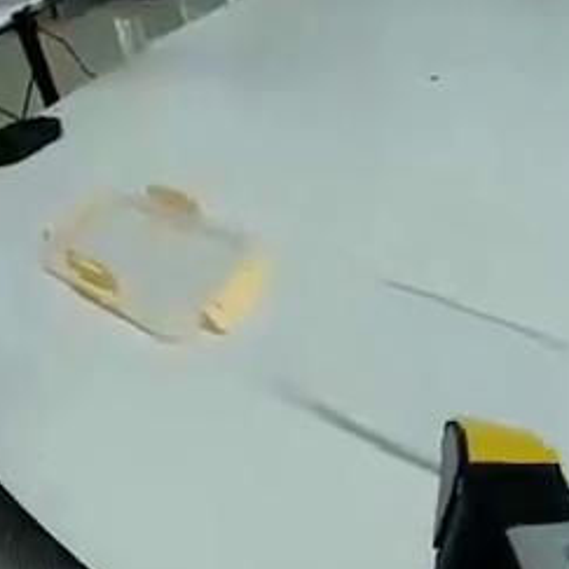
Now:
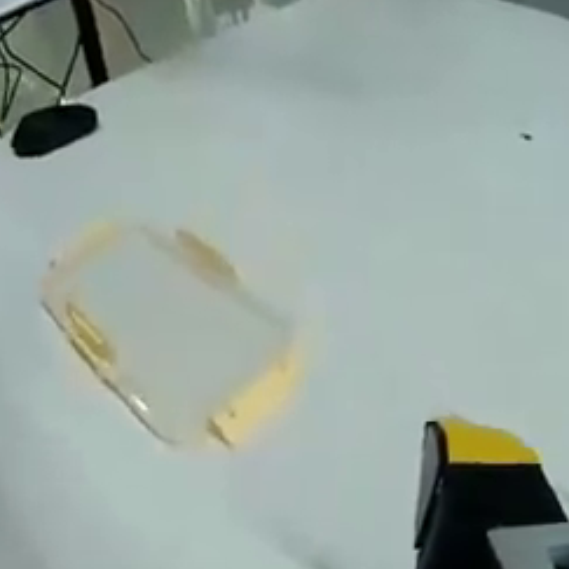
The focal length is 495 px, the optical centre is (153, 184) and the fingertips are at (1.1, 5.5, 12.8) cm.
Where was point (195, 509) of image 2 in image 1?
[202, 384]
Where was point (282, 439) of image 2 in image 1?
[265, 321]
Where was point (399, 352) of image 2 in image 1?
[350, 246]
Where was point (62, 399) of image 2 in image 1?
[73, 329]
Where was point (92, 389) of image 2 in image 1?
[96, 316]
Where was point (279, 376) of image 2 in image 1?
[250, 275]
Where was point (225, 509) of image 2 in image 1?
[227, 378]
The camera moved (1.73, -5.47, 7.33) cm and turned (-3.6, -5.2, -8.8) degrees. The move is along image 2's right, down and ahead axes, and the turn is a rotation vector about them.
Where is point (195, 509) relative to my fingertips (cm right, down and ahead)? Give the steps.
Same point in image 1: (202, 384)
Lens distortion: too large to triangulate
Depth by eye ≈ 20.6 cm
Right of the camera ≈ 2.1 cm
Down from the camera ≈ 16.1 cm
From the fingertips = (right, down, depth) - fingertips = (2.1, 16.1, 20.6) - (1.1, 5.5, 12.8) = (1.0, 10.6, 7.8) cm
Would closing now pinch that exact spot? no
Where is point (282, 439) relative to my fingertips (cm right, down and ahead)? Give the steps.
Same point in image 1: (265, 321)
Lens distortion: too large to triangulate
Depth by eye ≈ 23.0 cm
Right of the camera ≈ 6.8 cm
Down from the camera ≈ 13.4 cm
From the fingertips = (right, down, depth) - fingertips = (6.8, 13.4, 23.0) - (1.1, 5.5, 12.8) = (5.7, 7.9, 10.2) cm
Would closing now pinch that exact spot? no
